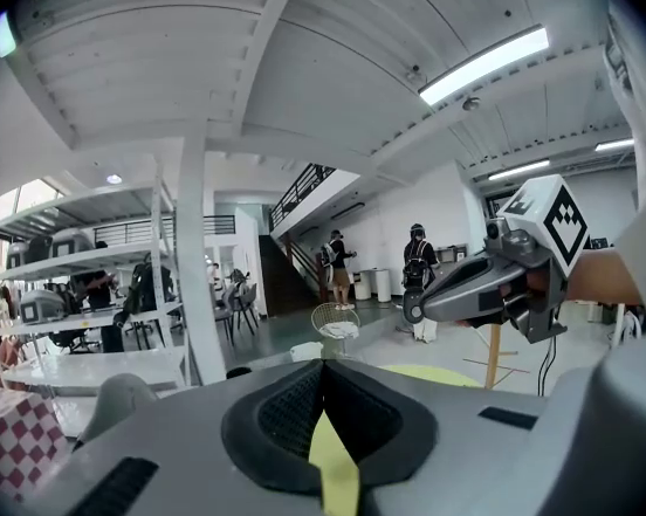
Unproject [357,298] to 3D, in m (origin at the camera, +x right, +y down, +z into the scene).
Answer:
(0.864, 1.018, 4.277)

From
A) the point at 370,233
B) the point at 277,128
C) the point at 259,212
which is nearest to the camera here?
the point at 277,128

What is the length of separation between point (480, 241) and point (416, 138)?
2.378m

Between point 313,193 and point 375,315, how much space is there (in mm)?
3131

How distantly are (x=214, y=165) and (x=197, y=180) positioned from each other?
5.751 metres

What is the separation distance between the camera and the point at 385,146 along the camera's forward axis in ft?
7.801

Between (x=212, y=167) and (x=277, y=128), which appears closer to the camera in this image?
(x=277, y=128)

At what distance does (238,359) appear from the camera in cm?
169.4

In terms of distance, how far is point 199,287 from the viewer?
1.338 metres

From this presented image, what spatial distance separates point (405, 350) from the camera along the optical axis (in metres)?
1.995

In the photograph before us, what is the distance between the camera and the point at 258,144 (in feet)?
5.797

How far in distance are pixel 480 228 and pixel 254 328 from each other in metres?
4.775

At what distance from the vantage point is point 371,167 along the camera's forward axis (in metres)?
2.696

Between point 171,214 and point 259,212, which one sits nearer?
point 171,214

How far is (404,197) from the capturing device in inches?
138.11

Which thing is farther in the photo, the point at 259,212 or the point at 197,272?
the point at 259,212

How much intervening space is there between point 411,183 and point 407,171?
280mm

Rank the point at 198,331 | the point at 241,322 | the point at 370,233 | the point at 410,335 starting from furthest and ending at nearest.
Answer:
the point at 370,233
the point at 241,322
the point at 410,335
the point at 198,331

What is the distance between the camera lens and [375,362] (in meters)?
1.854

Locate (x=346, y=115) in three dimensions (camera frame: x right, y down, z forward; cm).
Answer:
(28.1, -168.2, 178.0)

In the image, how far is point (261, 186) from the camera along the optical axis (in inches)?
257.76

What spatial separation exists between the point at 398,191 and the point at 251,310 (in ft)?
12.493

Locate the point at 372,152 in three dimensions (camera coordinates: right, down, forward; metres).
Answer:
(0.783, -1.680, 2.561)
